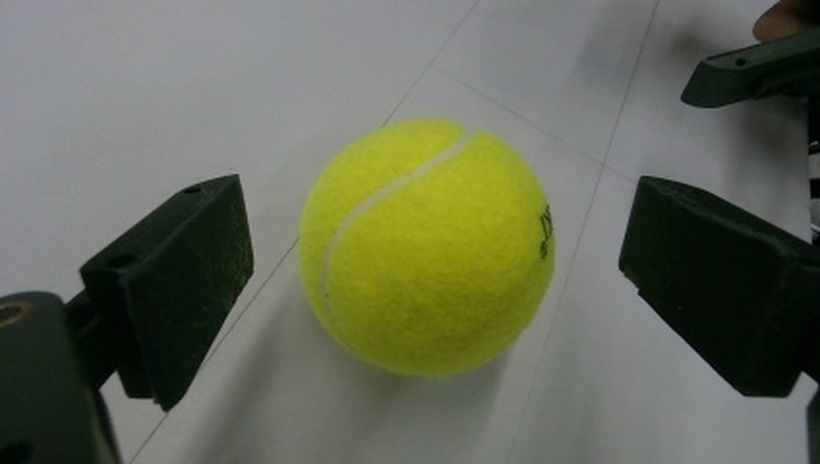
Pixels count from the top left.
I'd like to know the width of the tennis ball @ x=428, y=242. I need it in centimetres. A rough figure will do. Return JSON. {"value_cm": 6}
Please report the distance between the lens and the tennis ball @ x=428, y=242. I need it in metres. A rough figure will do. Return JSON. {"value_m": 0.08}
